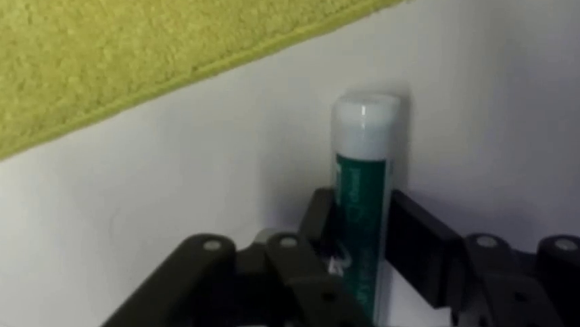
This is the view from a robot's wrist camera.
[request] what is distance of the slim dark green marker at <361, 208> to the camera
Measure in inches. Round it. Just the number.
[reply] 6
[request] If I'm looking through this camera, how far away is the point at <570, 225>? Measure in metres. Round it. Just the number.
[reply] 0.18
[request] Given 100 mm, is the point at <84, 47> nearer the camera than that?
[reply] nope
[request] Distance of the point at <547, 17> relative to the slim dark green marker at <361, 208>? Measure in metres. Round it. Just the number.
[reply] 0.08
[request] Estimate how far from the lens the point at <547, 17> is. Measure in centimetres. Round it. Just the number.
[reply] 16
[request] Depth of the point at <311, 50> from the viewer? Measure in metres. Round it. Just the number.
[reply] 0.16
